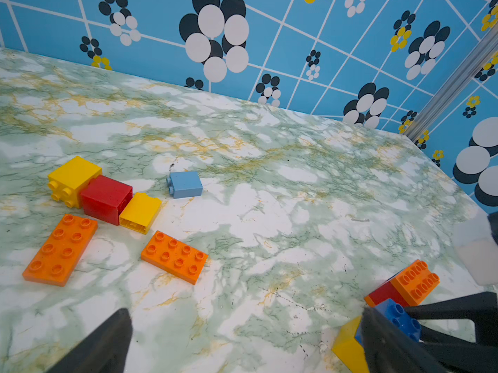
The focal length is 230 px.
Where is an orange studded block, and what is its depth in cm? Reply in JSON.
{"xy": [49, 269], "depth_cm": 20.9}
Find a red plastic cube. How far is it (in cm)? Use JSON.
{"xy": [108, 195], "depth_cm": 25.4}
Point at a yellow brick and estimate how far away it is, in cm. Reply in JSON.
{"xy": [70, 179], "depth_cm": 25.1}
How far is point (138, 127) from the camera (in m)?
0.397
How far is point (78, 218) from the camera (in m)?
0.248
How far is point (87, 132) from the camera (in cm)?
34.9
